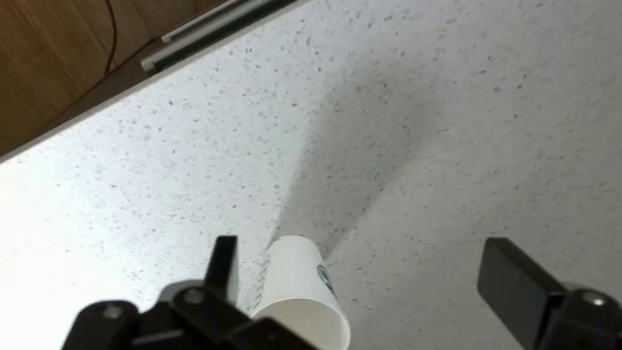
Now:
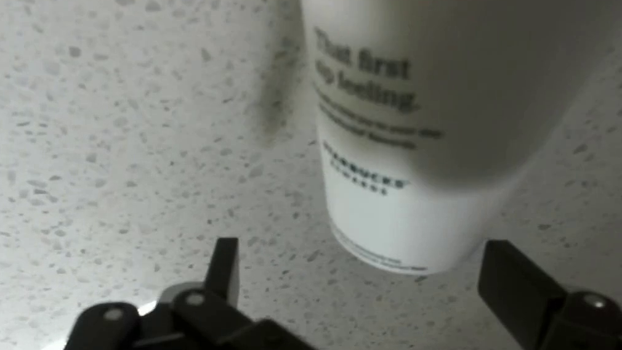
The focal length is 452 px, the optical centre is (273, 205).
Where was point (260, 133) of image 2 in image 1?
hidden
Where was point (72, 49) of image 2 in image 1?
[153, 229]
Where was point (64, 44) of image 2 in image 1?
[151, 227]
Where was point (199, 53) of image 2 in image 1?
[199, 231]
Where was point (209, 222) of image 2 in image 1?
hidden
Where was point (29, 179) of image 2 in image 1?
[131, 271]
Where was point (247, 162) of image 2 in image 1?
hidden
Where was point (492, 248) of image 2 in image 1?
on the gripper
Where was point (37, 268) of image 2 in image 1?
hidden
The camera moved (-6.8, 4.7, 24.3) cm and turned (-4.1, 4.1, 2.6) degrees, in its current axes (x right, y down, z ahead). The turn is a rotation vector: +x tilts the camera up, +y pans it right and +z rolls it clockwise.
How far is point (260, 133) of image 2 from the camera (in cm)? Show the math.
Match in image 1: hidden, so can't triangulate
Estimated depth ≈ 16.1 cm
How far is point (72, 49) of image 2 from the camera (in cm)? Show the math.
Match in image 1: (153, 229)
Lens distortion: small
With the camera's turn undone = (153, 229) rotated by (4.1, -4.1, -2.6) degrees = (118, 203)
Parallax in y = 203 - 49 = 154 px
Pixels from centre = 203 - 205 = -2 px
Depth = (focal length * move down - pixels from centre * move ahead) / parallax = (452 * 4.7 - (-2) * 24.3) / 154 = (2124.4 - (-48.6)) / 154 = 2173 / 154 = 14.1 cm
